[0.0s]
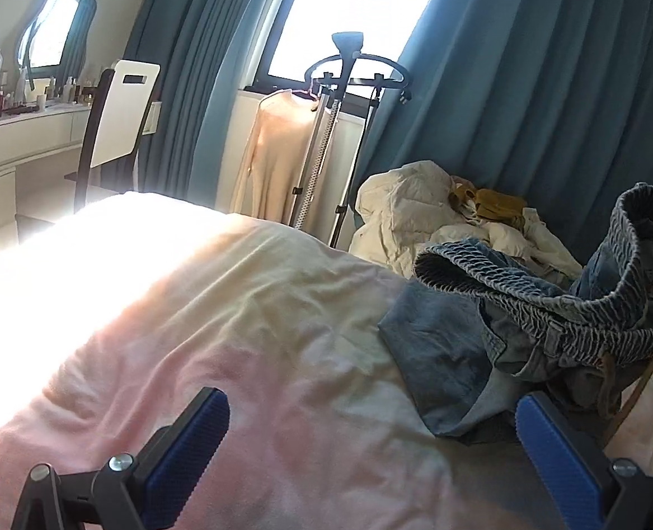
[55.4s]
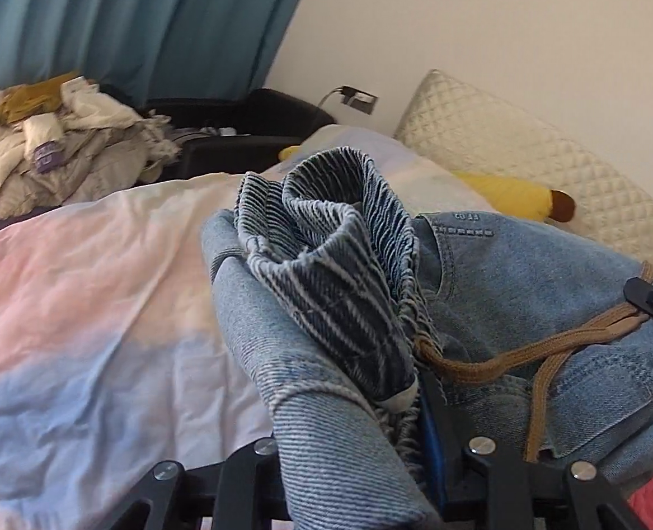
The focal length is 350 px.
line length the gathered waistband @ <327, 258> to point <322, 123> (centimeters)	148
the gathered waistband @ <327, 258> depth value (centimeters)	9
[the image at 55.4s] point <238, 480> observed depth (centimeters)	7
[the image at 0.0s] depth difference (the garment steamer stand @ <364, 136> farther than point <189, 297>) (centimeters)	76
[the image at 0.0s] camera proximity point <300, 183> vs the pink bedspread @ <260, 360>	pink bedspread @ <260, 360>
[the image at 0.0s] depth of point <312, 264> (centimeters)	46
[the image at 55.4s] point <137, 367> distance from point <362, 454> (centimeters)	38
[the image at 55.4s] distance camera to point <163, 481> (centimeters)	6
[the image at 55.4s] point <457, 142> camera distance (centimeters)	107
